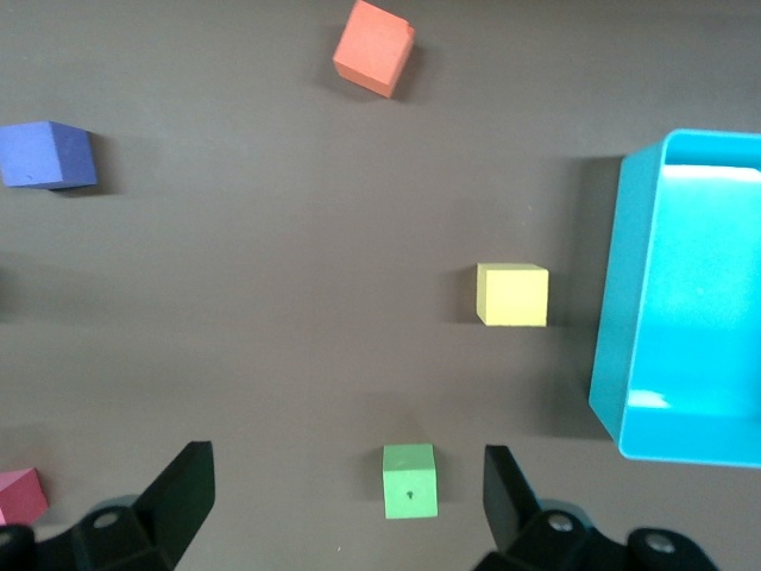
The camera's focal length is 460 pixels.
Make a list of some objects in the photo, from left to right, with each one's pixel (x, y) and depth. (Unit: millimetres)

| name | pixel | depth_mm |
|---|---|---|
| dark blue cube | [44, 155] | 474 |
| orange cube | [375, 45] | 441 |
| green cube | [409, 475] | 517 |
| yellow cube | [507, 294] | 476 |
| blue plastic bin | [677, 376] | 543 |

